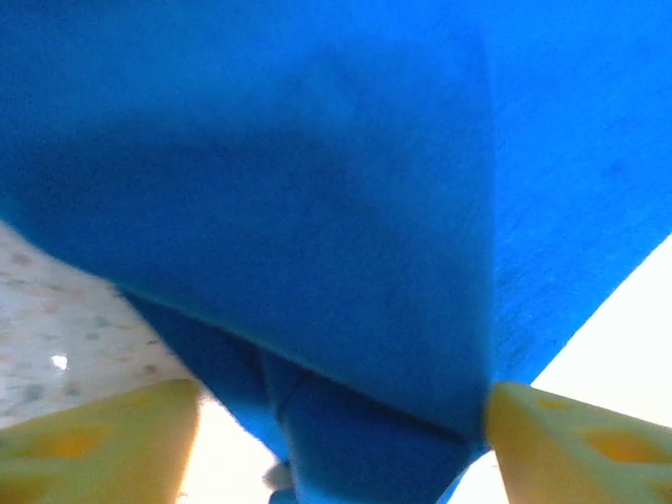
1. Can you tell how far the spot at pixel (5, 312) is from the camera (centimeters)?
7.9cm
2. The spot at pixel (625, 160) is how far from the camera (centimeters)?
11.2cm
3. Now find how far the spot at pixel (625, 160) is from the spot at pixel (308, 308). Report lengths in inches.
3.8in
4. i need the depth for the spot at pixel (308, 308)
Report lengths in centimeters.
8.8cm
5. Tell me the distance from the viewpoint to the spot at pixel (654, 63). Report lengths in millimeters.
107mm
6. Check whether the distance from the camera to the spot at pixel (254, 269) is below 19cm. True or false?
true
